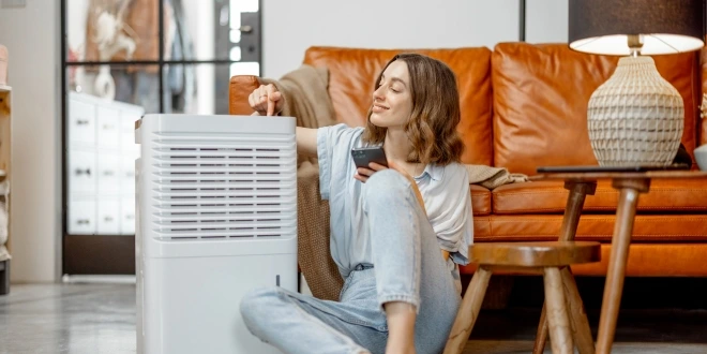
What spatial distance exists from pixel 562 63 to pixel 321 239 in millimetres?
1363

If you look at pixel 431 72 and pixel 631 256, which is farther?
pixel 631 256

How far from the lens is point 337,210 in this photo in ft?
6.27

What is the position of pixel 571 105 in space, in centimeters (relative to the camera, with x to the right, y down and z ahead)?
(76, -25, 292)

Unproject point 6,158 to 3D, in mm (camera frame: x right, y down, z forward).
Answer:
(-1519, -82, 3664)

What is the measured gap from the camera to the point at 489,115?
3018mm

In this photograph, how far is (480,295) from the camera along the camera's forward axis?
1616 millimetres

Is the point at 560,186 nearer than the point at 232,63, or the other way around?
the point at 560,186

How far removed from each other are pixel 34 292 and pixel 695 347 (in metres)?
2.67

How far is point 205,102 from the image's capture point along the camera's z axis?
13.5 feet

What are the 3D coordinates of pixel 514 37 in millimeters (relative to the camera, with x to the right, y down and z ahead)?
(701, -608, 3635)

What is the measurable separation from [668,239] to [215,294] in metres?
1.34

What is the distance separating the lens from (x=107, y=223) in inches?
164

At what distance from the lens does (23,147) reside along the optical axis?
13.3 ft

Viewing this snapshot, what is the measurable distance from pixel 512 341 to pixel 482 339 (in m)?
0.09

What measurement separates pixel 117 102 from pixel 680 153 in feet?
9.70

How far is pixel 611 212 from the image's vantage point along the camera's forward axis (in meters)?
2.35

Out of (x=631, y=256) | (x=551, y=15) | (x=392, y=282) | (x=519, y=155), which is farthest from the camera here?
(x=551, y=15)

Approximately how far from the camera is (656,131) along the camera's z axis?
1.61m

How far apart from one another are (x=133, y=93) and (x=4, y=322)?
164 cm

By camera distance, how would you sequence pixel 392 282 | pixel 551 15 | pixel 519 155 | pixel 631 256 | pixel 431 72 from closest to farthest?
pixel 392 282 → pixel 431 72 → pixel 631 256 → pixel 519 155 → pixel 551 15

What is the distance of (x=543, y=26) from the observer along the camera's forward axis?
142 inches

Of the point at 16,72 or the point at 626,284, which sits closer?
the point at 626,284
